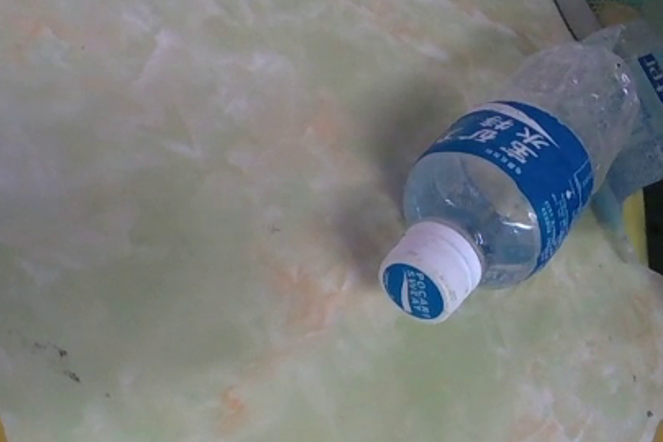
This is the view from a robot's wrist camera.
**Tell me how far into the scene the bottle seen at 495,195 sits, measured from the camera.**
8.9 inches

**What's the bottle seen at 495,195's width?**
2.3 inches

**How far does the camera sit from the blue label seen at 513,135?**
9.4 inches

